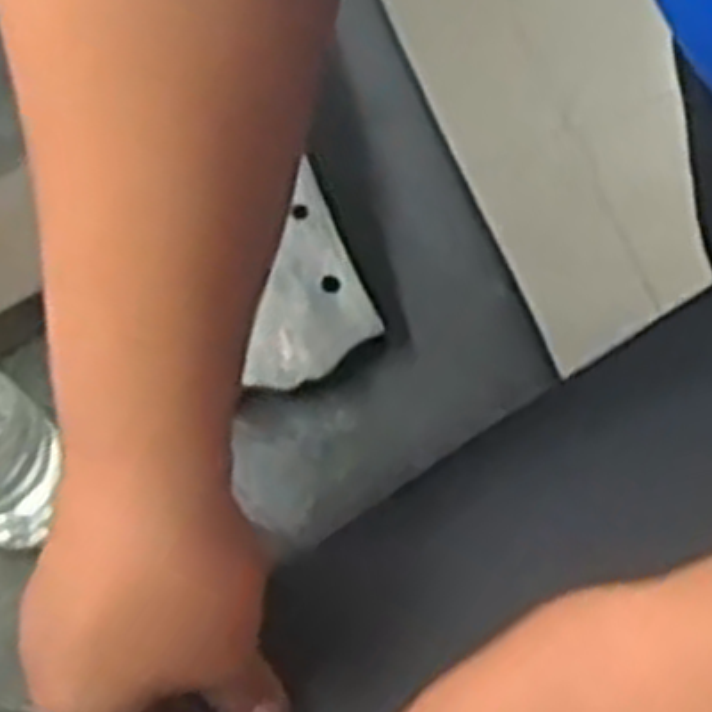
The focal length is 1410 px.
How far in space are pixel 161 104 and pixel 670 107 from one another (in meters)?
1.205

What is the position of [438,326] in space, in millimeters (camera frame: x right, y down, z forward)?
(36, -13, 607)

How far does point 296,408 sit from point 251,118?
20.7 centimetres

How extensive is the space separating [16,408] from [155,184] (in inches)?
7.33

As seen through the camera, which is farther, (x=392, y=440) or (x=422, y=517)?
(x=392, y=440)

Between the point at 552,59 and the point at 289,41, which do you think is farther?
the point at 552,59

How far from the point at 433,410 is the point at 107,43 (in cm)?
26.4

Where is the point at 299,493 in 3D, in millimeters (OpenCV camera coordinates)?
(-23, 57, 590)

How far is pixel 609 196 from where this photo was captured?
1.479m

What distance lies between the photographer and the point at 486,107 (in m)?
1.462

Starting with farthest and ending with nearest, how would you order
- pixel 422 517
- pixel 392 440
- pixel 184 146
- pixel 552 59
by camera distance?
pixel 552 59, pixel 392 440, pixel 422 517, pixel 184 146

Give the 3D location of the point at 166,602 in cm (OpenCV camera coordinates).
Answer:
(-5.9, 7.8, 45.2)

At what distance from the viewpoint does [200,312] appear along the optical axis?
0.417m

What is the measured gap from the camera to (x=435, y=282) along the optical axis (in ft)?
2.003

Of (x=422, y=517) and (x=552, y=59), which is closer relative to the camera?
(x=422, y=517)

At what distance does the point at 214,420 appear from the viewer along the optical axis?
0.437 meters

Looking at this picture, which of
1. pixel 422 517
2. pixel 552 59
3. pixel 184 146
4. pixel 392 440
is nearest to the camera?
pixel 184 146

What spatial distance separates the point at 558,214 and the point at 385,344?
0.898 meters

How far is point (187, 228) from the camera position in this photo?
0.405 meters

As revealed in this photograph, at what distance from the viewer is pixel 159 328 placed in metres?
0.411

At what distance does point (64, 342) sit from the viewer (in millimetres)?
423

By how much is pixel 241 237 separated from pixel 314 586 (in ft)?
0.548

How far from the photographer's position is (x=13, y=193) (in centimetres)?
66.8
